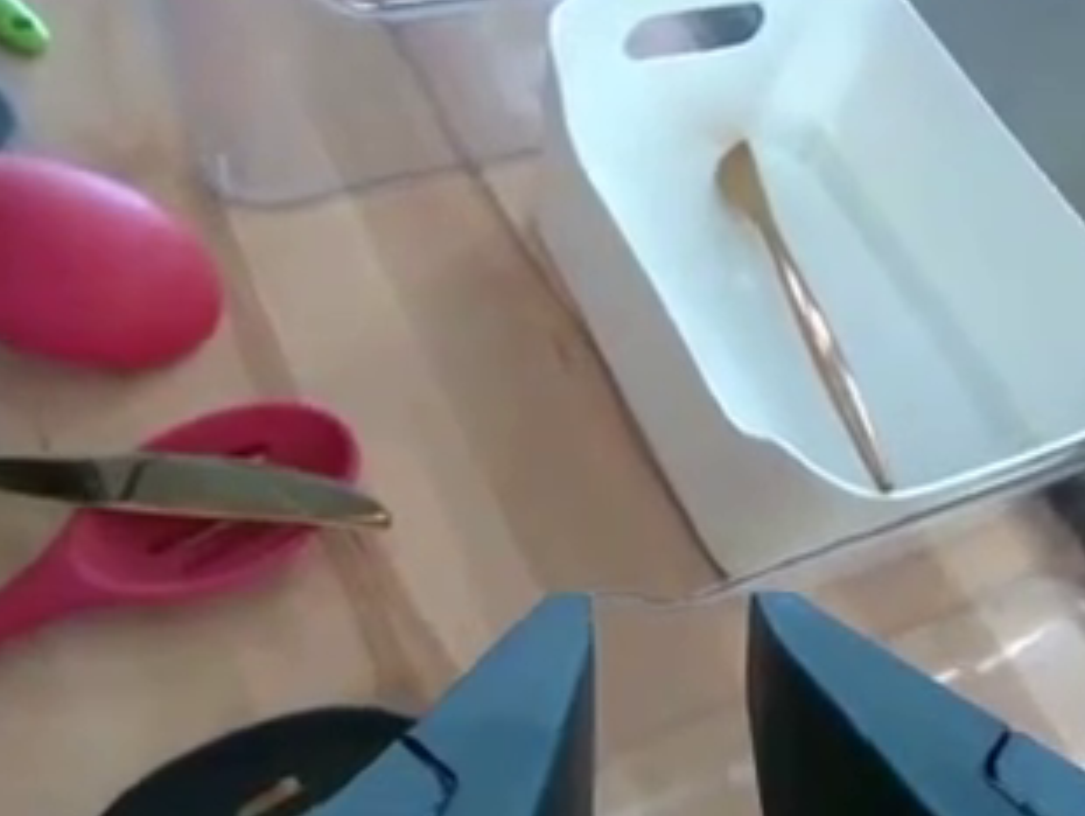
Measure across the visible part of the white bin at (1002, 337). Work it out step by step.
True size ~ 15.1 cm
Opposite edges: (600, 343), (1002, 131)
Apparent size = sqrt((1002 - 600)**2 + (343 - 131)**2) = 454 px
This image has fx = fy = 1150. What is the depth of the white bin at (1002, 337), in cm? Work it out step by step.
Depth = focal length * true size / apparent size = 1150 * 15.1 / 454 = 38.2 cm
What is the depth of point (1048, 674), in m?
0.365
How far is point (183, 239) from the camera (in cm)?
36.0
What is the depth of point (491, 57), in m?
0.418
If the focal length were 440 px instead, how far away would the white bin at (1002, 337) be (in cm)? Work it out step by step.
Depth = focal length * true size / apparent size = 440 * 15.1 / 454 = 14.6 cm
